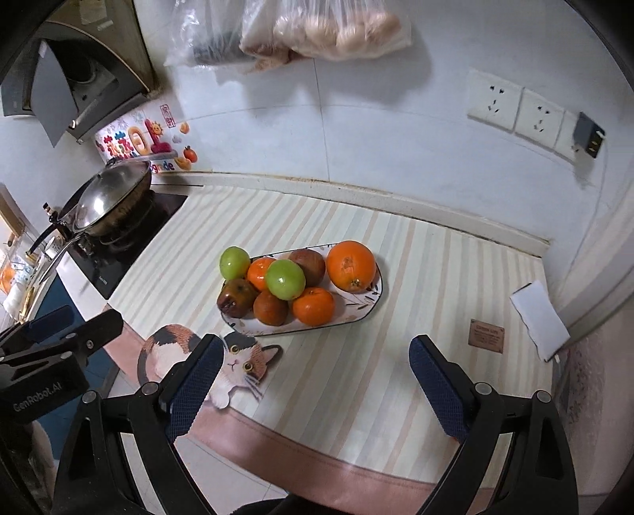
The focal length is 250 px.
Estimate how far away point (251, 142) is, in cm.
52.5
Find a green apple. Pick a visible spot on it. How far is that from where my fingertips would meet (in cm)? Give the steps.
Where the fingertips would meet: at (317, 336), depth ≈ 12.9 cm
Green apple: at (285, 279), depth ≈ 34.0 cm
Forward = object depth - fingertip depth = 34.0 - 12.9 = 21.1 cm
Right of the fingertips ≈ -4.3 cm
Down from the fingertips ≈ -2.2 cm
Distance = sqrt(forward^2 + right^2 + down^2) = sqrt(21.1^2 + (-4.3)^2 + (-2.2)^2) = 21.6 cm
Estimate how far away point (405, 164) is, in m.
0.429
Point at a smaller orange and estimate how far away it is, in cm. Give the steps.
Pixel: (256, 272)
Edge pixels: (255, 287), (264, 256)
Size in pixels = sqrt((264 - 255)^2 + (287 - 256)^2) = 32 px
Actual size ≈ 5.5 cm
Distance from the camera = focal length * actual size / size in pixels = 250 * 5.5 / 32 = 43.0 cm
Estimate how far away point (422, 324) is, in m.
0.367
